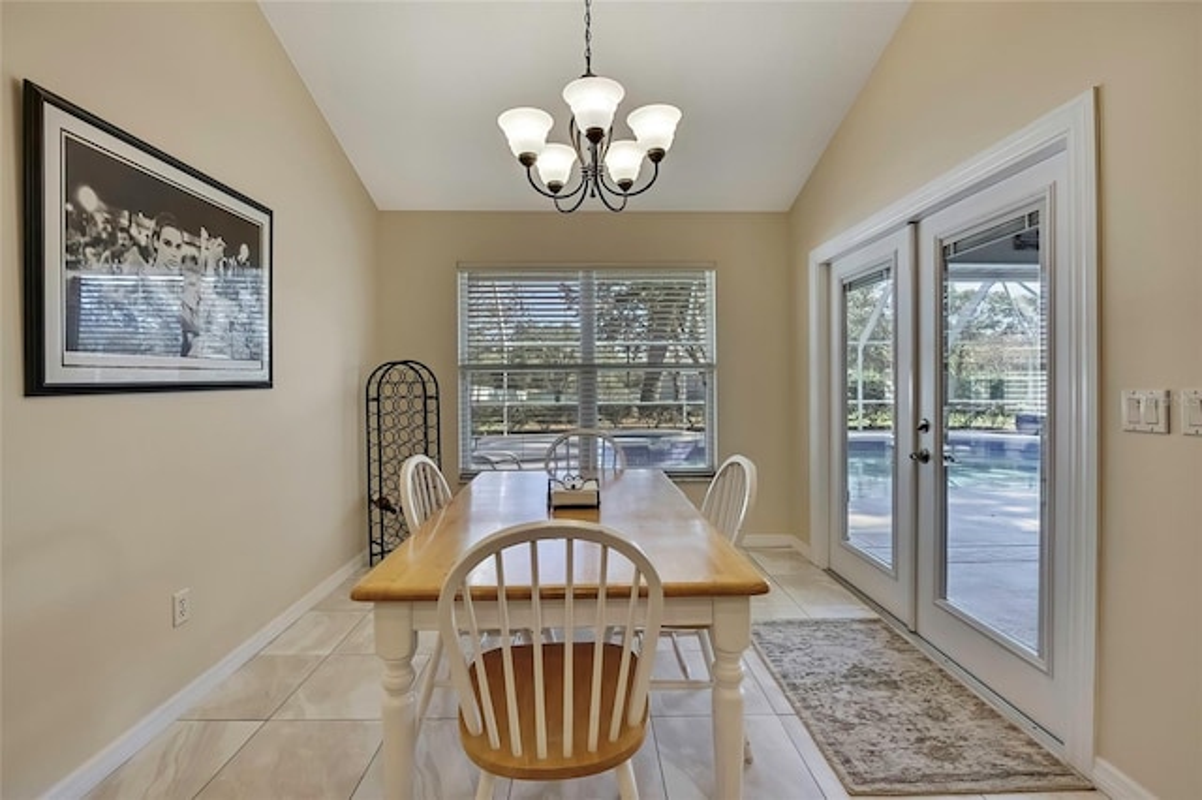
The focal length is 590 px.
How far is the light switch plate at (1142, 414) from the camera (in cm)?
152.1
